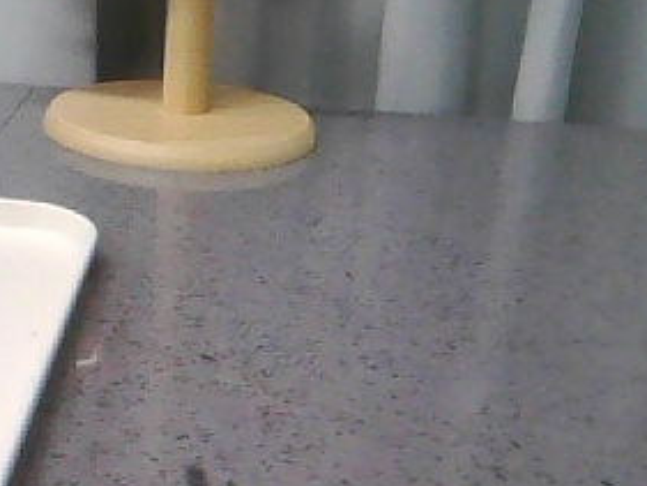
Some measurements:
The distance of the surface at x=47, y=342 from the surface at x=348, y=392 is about 0.096 m.
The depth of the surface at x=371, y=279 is 0.451 m.
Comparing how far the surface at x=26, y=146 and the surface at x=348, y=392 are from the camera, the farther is the surface at x=26, y=146.
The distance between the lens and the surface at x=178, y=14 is 0.602 m.
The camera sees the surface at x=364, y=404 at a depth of 0.354 m.
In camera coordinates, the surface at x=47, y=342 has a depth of 0.340 m.
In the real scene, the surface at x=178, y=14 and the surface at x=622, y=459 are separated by 0.357 m, point to point.
